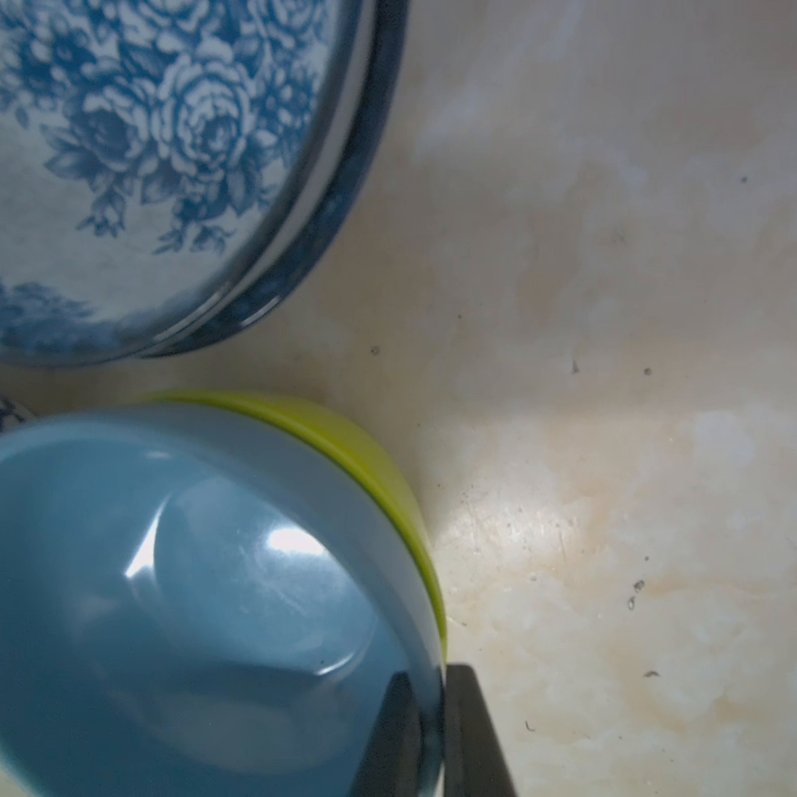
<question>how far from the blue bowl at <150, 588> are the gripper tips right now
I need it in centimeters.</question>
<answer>8.4 cm</answer>
